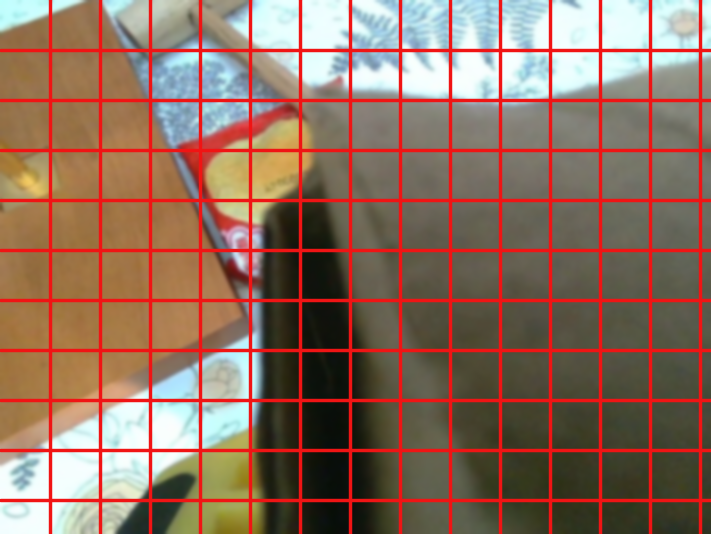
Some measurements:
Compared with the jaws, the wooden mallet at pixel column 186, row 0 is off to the left.
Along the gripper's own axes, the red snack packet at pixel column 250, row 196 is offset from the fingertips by 3.7 cm left, 1.5 cm up and 9.8 cm forward.
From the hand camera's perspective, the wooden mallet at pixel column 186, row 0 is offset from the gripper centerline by 8.7 cm up.
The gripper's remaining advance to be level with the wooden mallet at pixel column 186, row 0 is 19.7 cm.
